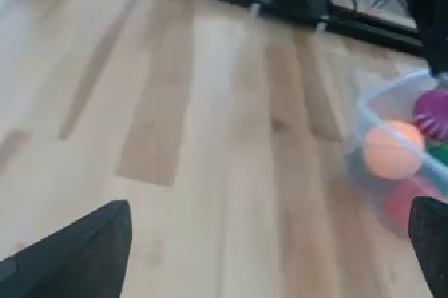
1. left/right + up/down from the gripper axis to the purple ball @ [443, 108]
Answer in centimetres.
Aligning the claw with the purple ball @ [443, 108] in the gripper frame takes 19.6 centimetres right and 6.5 centimetres down.
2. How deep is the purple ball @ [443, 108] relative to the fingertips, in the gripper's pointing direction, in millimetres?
About 310 millimetres.
